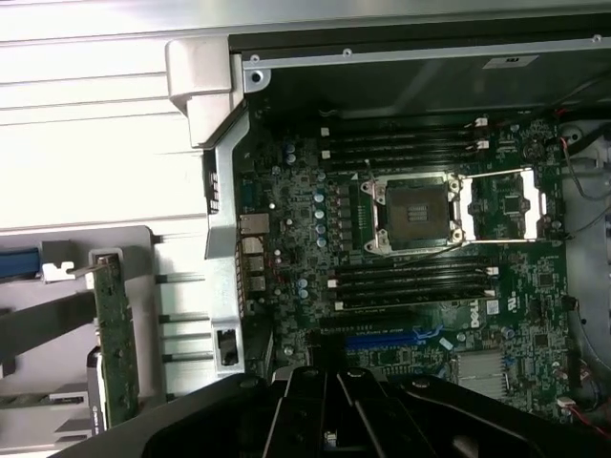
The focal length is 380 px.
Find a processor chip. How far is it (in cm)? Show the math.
Pixel: (416, 210)
Edges: (387, 216), (447, 212)
Apparent span = sqrt((447 - 387)^2 + (216 - 212)^2) = 60 px
Actual span: about 5.7 cm
Distance = focal length * actual span / apparent span = 380 * 5.7 / 60 = 36.1 cm
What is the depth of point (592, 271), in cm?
37.2
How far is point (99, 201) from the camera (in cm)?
36.6
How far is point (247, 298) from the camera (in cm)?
33.2
